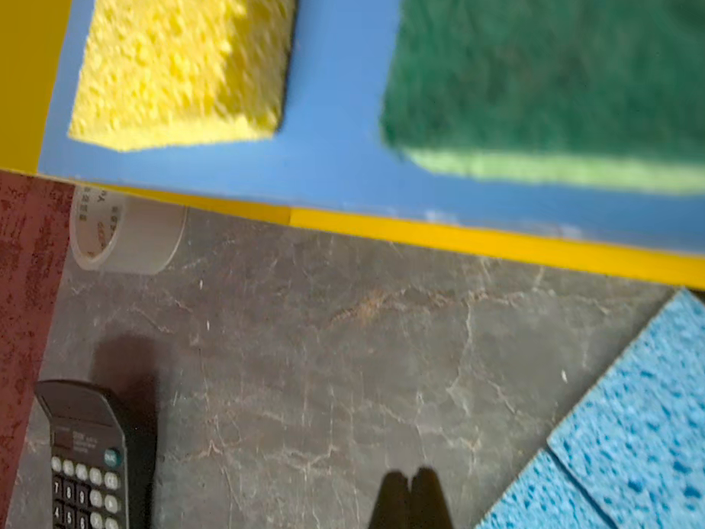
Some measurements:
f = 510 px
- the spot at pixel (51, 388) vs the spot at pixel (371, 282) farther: spot at pixel (51, 388)
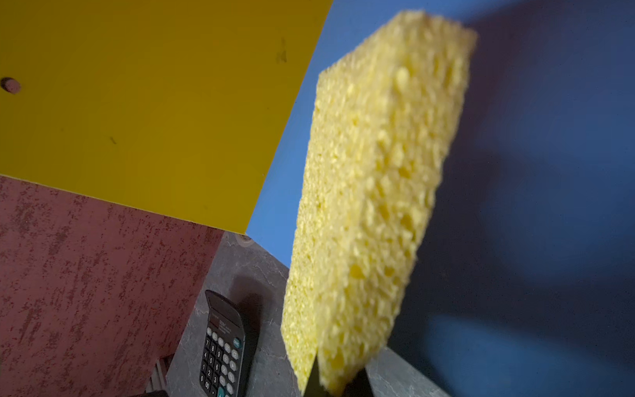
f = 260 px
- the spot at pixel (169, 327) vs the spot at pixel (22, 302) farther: spot at pixel (169, 327)
